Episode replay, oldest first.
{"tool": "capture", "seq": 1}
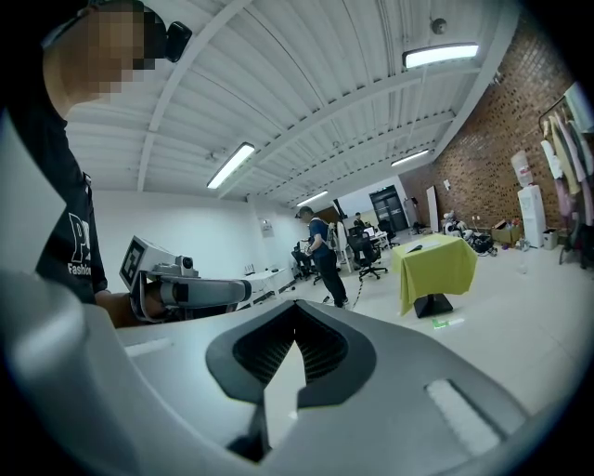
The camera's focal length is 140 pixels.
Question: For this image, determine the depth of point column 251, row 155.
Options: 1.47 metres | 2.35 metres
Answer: 2.35 metres

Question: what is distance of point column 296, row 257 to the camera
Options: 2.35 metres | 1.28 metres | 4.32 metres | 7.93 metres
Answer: 4.32 metres

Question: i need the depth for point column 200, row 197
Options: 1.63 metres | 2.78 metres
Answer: 2.78 metres

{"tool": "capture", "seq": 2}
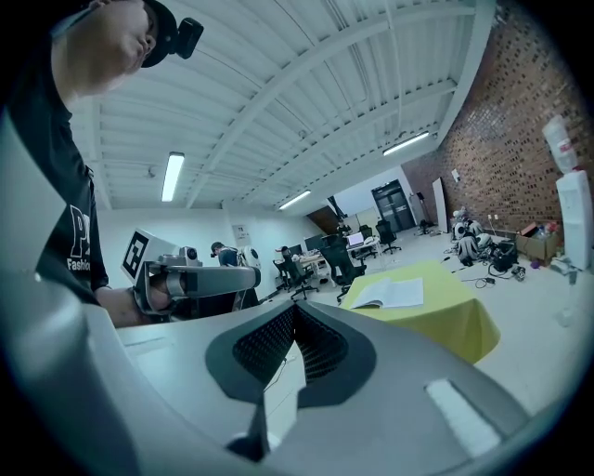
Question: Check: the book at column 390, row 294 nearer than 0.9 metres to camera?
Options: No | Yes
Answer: Yes

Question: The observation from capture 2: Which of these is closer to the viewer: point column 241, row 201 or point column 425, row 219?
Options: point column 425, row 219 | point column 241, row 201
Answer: point column 241, row 201

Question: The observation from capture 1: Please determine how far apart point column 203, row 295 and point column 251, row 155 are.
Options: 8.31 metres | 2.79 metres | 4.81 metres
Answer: 2.79 metres

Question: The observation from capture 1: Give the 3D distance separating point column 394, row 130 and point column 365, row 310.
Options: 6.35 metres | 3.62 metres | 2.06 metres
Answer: 3.62 metres

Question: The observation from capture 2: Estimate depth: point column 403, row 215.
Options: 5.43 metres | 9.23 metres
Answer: 5.43 metres

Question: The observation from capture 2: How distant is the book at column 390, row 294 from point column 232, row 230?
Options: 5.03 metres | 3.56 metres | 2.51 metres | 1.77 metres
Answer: 3.56 metres

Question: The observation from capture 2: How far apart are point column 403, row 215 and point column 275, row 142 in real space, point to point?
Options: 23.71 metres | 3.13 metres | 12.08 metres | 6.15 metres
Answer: 6.15 metres

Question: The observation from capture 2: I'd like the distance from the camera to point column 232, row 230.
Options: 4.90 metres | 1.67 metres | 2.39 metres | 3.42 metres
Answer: 3.42 metres

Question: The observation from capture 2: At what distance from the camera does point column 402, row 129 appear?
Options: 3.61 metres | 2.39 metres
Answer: 2.39 metres

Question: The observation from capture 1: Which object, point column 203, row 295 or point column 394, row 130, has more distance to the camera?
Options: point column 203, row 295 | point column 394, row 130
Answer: point column 394, row 130

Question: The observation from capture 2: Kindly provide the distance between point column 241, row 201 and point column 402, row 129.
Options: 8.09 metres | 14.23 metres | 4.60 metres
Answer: 4.60 metres

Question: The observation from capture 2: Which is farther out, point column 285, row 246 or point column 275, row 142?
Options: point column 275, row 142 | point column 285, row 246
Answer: point column 285, row 246

